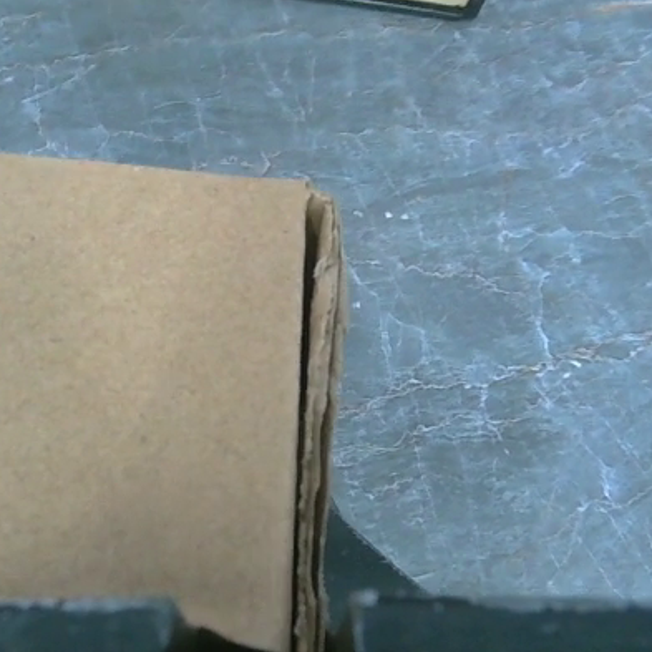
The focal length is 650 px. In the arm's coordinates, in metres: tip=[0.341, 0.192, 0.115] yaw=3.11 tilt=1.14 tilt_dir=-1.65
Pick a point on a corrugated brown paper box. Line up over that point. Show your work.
Corrugated brown paper box: pixel (52, 374)
Where the gripper would land: (257, 518)
Error right in the image ≈ -0.037 m
Error up in the image ≈ 0.005 m
Image right, in the arm's axes = (cos(yaw), sin(yaw)) = (cos(3.11), sin(3.11)) = (-1.000, 0.032)
Image up, in the arm's axes = (-sin(yaw), cos(yaw)) = (-0.032, -1.000)
Move = error right × image right + error up × image up = -0.037 × (-1.000, 0.032) + 0.005 × (-0.032, -1.000) = (0.037, -0.006) m
Goal = tip + move = (0.341, 0.192) + (0.037, -0.006) = (0.378, 0.186) m
Distance to move = √(0.037² + (-0.006)²) = 0.037 m
Lined up before moving (within 0.02 m)? 0.037 ≥ 0.02, so no
